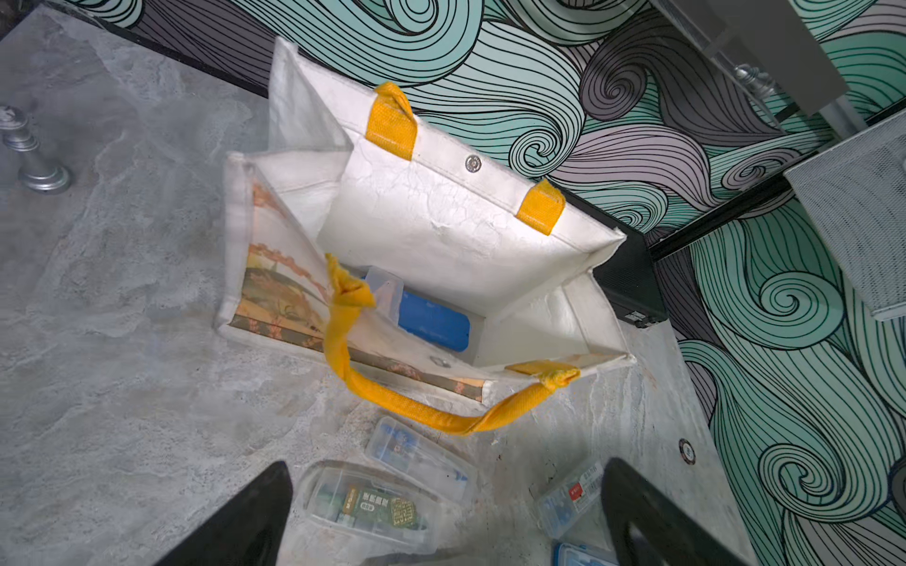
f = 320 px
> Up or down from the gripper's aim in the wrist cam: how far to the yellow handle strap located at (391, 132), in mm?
That's 78 millimetres up, gripper frame.
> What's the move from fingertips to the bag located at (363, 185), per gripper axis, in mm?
It's 70 millimetres left, 41 millimetres up and 210 millimetres forward.
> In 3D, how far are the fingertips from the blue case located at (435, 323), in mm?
The fingertips are 310 millimetres from the blue case located at (435, 323).
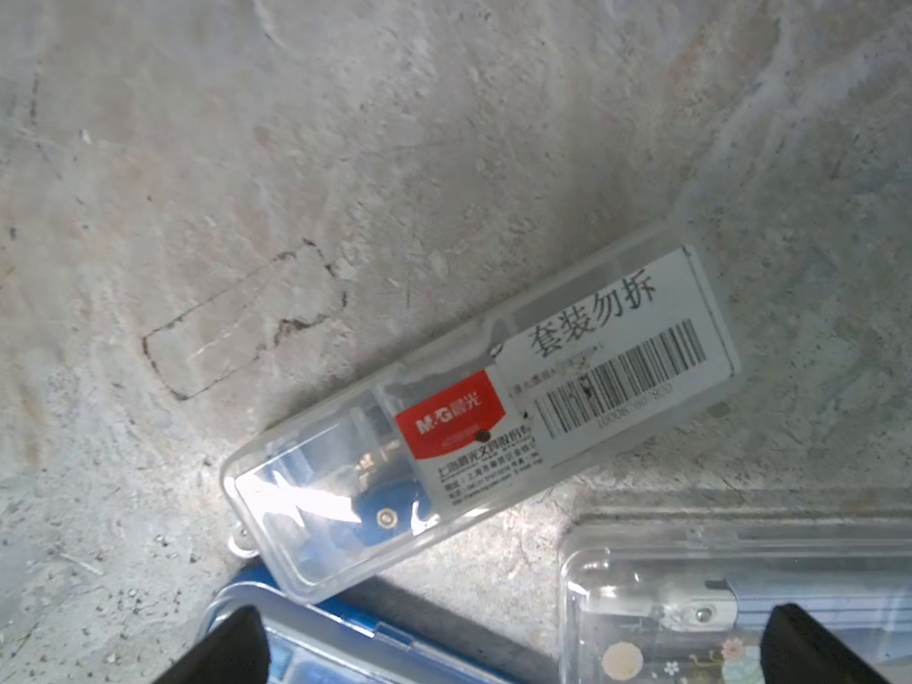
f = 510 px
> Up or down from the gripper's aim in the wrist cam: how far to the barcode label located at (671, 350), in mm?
That's 28 millimetres up, gripper frame.
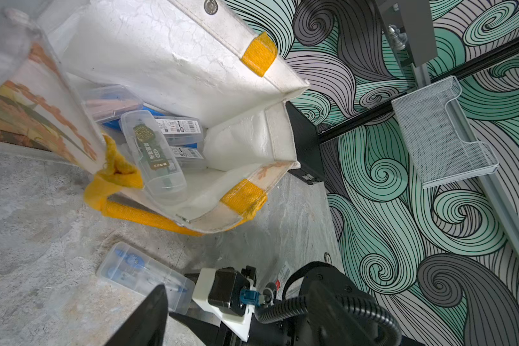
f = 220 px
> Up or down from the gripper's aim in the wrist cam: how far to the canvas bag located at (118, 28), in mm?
That's 106 millimetres up, gripper frame.
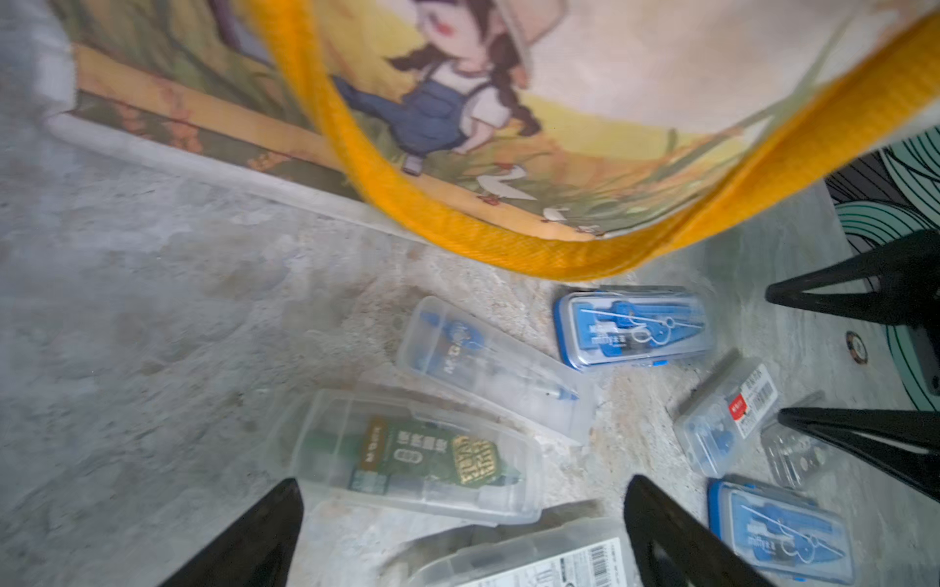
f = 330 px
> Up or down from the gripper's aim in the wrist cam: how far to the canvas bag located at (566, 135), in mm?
That's 84 millimetres up, gripper frame.
